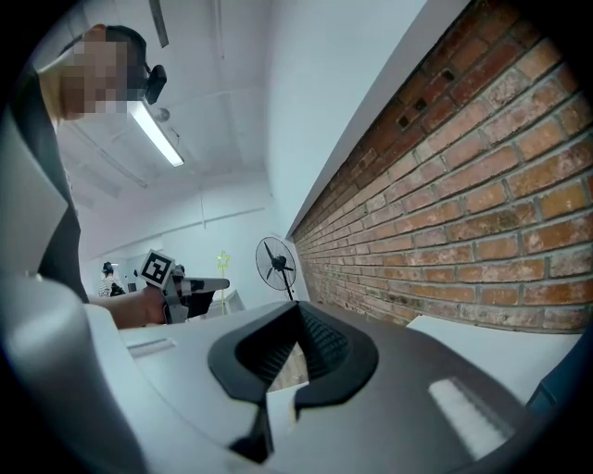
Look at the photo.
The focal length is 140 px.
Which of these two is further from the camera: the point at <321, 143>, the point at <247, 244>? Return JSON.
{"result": "point at <247, 244>"}
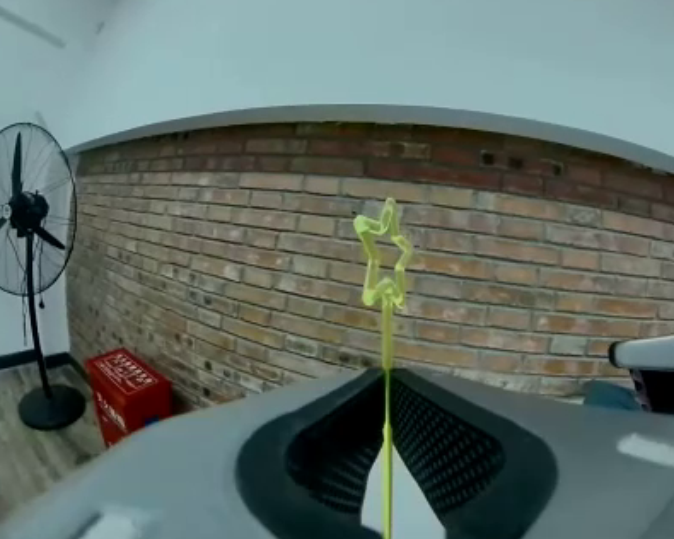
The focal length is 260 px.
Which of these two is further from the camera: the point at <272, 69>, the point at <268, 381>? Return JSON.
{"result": "point at <268, 381>"}
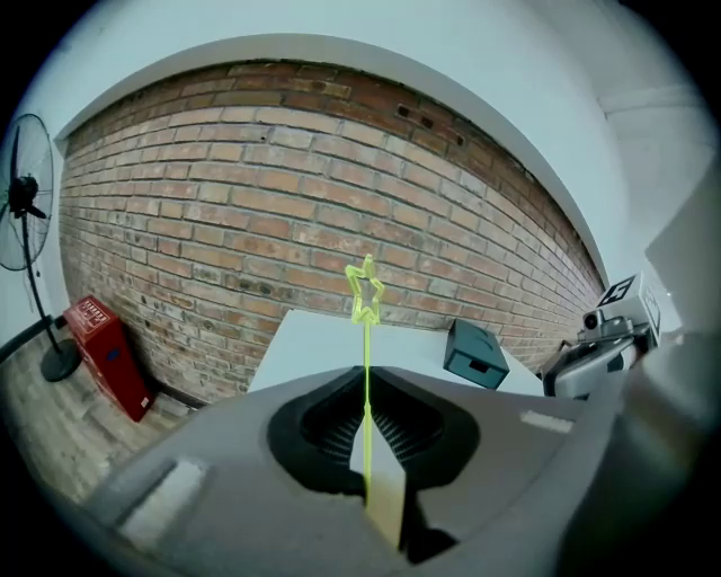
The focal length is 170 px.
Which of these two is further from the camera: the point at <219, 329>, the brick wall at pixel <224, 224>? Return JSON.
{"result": "point at <219, 329>"}
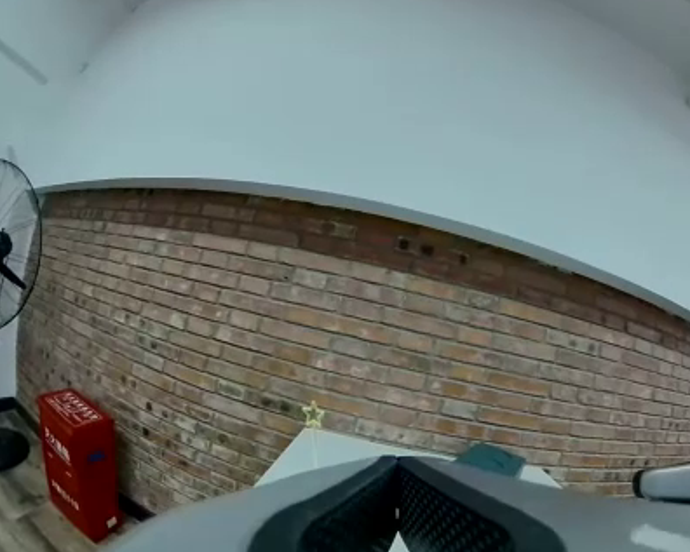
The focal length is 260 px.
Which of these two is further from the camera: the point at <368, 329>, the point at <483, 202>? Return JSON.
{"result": "point at <368, 329>"}
